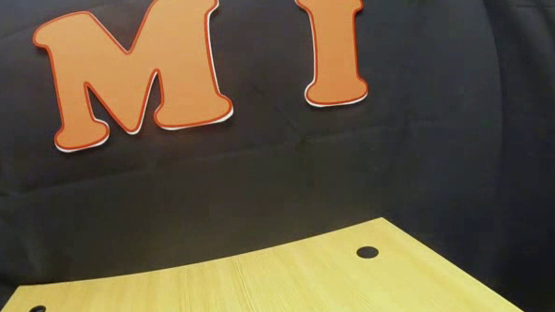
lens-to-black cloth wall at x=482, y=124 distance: 27.2 inches
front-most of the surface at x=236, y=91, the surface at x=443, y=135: the surface at x=236, y=91
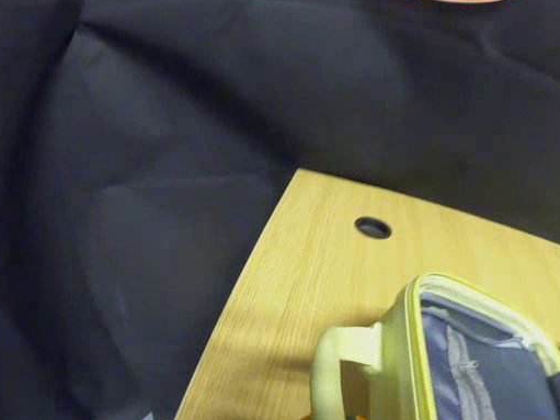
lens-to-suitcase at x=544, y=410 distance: 5.5 inches
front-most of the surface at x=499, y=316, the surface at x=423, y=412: the surface at x=423, y=412
